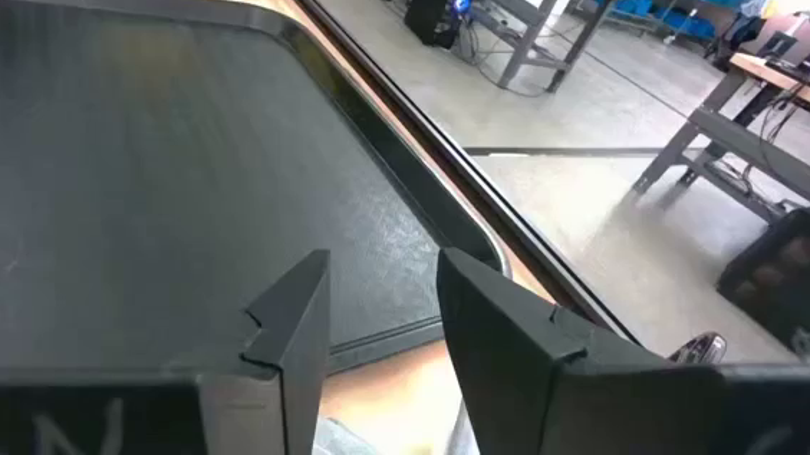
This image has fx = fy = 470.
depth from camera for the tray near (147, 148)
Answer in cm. Roughly 32.3 centimeters from the viewpoint.
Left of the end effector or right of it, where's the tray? Hmm, left.
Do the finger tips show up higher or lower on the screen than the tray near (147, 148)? The finger tips are lower in the photo.
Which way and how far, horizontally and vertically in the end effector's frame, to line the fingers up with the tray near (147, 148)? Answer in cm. Move 15.2 centimeters left and 2.6 centimeters down.
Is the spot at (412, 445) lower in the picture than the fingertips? Yes.
